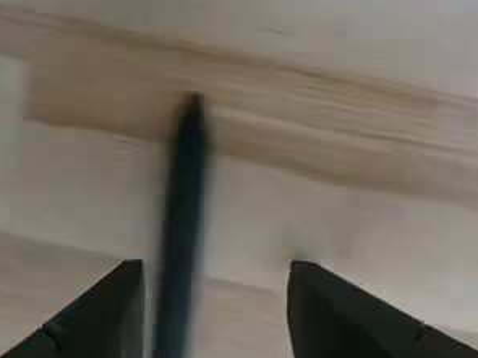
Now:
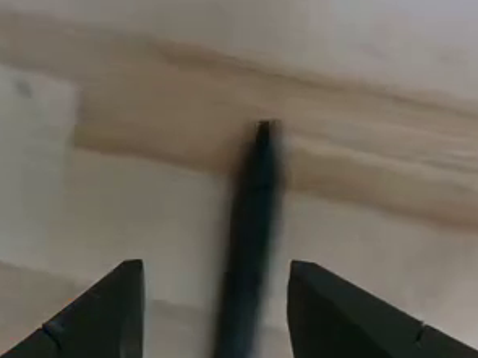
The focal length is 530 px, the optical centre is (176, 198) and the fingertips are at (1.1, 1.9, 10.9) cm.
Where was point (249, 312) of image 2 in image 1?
[186, 266]
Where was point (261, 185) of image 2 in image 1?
[195, 153]
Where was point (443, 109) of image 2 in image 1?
[350, 83]
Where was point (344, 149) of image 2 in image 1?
[263, 118]
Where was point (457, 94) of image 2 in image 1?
[363, 71]
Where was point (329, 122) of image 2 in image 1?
[250, 94]
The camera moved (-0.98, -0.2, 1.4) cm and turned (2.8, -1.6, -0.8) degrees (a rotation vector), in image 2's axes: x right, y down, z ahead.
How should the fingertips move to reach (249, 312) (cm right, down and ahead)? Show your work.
Same point in image 1: (186, 266)
Lens distortion: small
Without the rotation = (186, 266) rotated by (-2.8, 1.6, 0.8) degrees = (200, 293)
Parallax in x = 200 − 249 = -49 px
Pixels from centre = 200 − 176 = 24 px
Depth = (focal length × move right − pixels from centre × move ahead) / parallax = (530 × (-0.98) − 24 × 1.4) / (-49) = (-519.4 − 33.6) / (-49) = -553 / (-49) = 11.3 cm
Right of the camera = (x − centre x) × depth / focal length = (249 − 176) × 11.3 / 530 = 1.6 cm
Down from the camera = (y − centre y) × depth / focal length = (312 − 198) × 11.3 / 530 = 2.4 cm
From the fingertips = (right, down, depth) − fingertips = (1.6, 2.4, 11.3) − (1.1, 1.9, 10.9) = (0.5, 0.5, 0.4) cm
Between the fingers? yes
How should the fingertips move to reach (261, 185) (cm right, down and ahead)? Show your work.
Same point in image 1: (195, 153)
Lens distortion: small
Without the rotation = (195, 153) rotated by (-2.8, 1.6, 0.8) degrees = (210, 179)
Parallax in x = 210 − 261 = -51 px
Pixels from centre = 210 − 176 = 34 px
Depth = (focal length × move right − pixels from centre × move ahead) / parallax = (530 × (-0.98) − 34 × 1.4) / (-51) = (-519.4 − 47.6) / (-51) = -567 / (-51) = 11.1 cm
Right of the camera = (x − centre x) × depth / focal length = (261 − 176) × 11.1 / 530 = 1.8 cm
Down from the camera = (y − centre y) × depth / focal length = (185 − 198) × 11.1 / 530 = -0.3 cm
From the fingertips = (right, down, depth) − fingertips = (1.8, -0.3, 11.1) − (1.1, 1.9, 10.9) = (0.7, -2.2, 0.2) cm
Between the fingers? no
